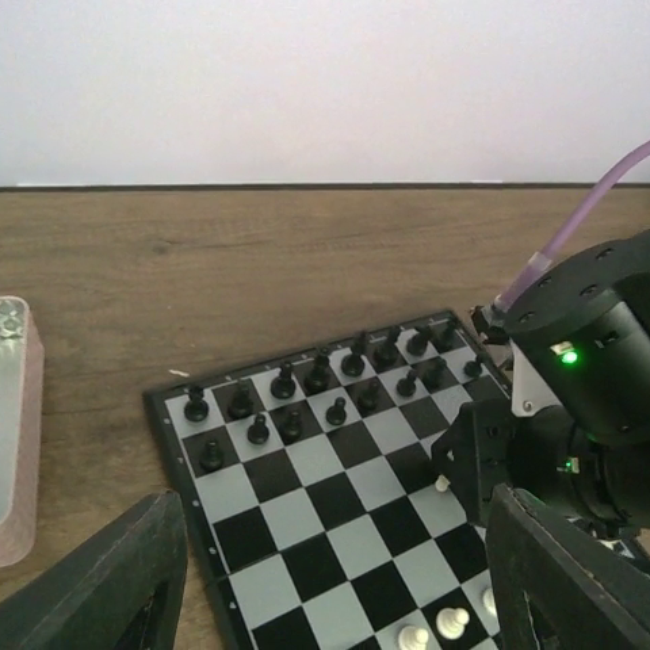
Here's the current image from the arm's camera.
Teleop check: in the wrist view, should I jog up or down to line up with the board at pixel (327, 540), and how far? Roughly is fine.
=> Aligning the fingers with the board, as seen in the wrist camera, takes a vertical move of 0.19 meters down.
From the wrist cam's point of view, where is the white pawn at pixel (451, 619) relative to the gripper's aim, horizontally and vertically? Roughly is fine.
=> To point right at the white pawn at pixel (451, 619), I need to shift 0.07 meters right and 0.21 meters down.
Does the TCP fall short of the board after 0.09 meters along its heading? Return a boolean.
=> True
Along the approach axis, how far is the white pawn at pixel (451, 619) ahead of the jaws? Roughly is fine.
=> In the pointing direction, the distance still to close between the jaws and the white pawn at pixel (451, 619) is 0.13 meters.
